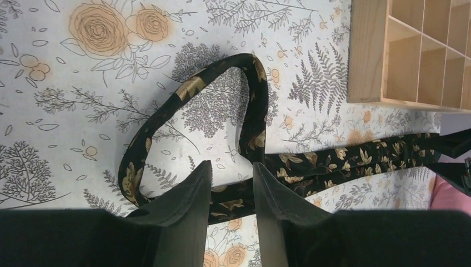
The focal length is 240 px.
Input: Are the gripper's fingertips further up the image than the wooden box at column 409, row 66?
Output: No.
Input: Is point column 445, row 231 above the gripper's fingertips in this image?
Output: No.
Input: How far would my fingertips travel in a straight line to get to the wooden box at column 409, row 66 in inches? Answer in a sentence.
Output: Distance from the claw tips to the wooden box at column 409, row 66 is estimated at 15.3 in.
